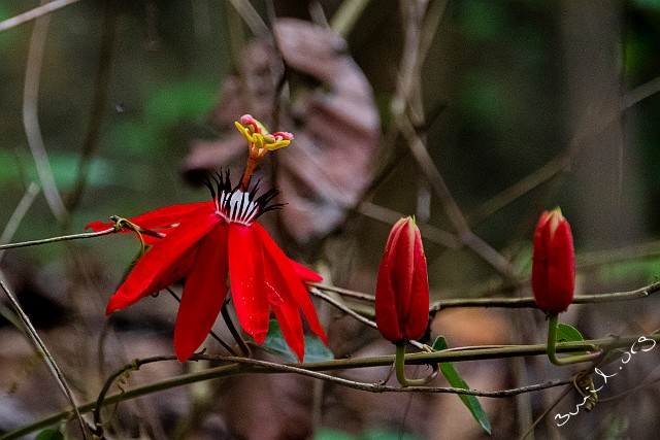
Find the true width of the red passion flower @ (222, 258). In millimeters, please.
approximately 71 mm

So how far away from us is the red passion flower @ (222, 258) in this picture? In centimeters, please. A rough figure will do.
approximately 37 cm

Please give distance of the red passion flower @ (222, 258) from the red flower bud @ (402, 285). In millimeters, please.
approximately 55 mm

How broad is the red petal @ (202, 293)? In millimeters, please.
approximately 11 mm

